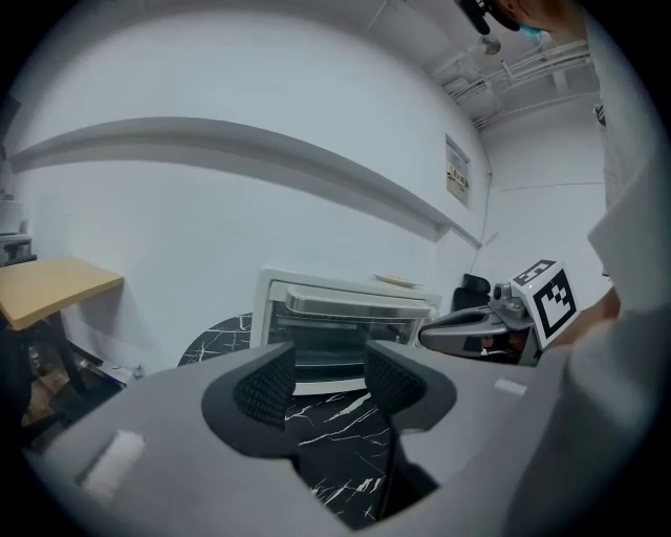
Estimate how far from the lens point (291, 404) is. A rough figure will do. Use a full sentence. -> Along the camera's viewing axis, point (291, 404) is 10 inches out.
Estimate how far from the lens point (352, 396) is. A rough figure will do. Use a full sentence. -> Along the camera's viewing axis, point (352, 396) is 12 inches out.
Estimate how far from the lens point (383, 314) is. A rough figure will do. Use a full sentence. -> Along the camera's viewing axis, point (383, 314) is 9 inches out.
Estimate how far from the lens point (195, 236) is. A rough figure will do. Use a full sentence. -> Along the camera's viewing axis, point (195, 236) is 23 inches out.
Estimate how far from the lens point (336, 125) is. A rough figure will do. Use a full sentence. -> Along the camera's viewing axis, point (336, 125) is 24 inches out.
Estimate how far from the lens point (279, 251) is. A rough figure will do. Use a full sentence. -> Along the camera's viewing axis, point (279, 251) is 29 inches out.
